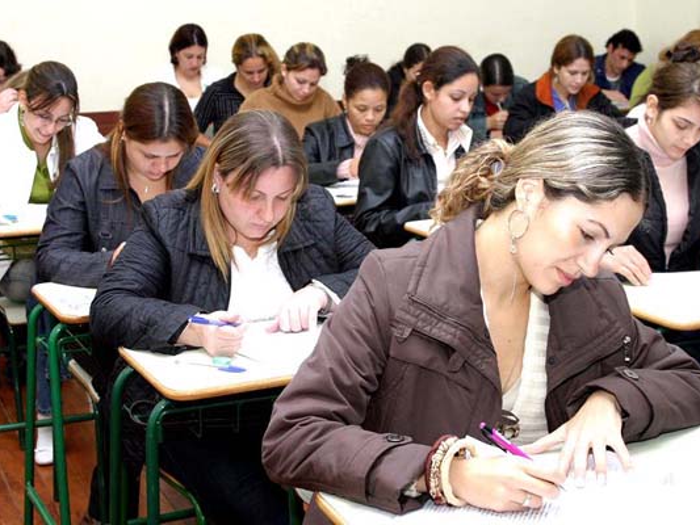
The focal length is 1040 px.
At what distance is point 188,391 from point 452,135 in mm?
2248

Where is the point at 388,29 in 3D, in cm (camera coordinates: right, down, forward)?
(28, -169, 752)

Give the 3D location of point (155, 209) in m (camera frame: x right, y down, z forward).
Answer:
(-0.45, -0.12, 2.41)

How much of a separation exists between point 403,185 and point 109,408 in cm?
178

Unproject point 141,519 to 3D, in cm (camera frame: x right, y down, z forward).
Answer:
(-52, 63, 256)

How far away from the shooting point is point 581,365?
170 cm

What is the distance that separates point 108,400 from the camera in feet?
7.69

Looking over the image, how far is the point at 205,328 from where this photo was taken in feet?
7.05

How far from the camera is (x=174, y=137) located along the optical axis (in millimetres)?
2927

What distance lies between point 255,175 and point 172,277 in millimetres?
309

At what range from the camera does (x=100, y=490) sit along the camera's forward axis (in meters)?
2.67

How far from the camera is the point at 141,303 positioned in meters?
2.23

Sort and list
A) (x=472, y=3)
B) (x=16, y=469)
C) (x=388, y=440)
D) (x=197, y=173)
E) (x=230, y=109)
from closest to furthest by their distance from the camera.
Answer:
(x=388, y=440)
(x=197, y=173)
(x=16, y=469)
(x=230, y=109)
(x=472, y=3)

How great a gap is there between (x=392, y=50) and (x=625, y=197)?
20.2 ft

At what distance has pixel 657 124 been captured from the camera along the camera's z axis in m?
3.18

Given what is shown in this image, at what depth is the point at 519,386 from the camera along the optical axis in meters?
1.73

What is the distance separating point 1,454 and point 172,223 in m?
1.61

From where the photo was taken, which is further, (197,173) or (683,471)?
(197,173)

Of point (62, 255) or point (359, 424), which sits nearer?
point (359, 424)

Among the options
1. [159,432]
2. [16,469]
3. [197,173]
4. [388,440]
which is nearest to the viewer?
[388,440]

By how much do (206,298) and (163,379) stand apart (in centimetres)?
40

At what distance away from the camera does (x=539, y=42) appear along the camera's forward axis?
8204mm

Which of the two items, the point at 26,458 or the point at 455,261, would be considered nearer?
the point at 455,261
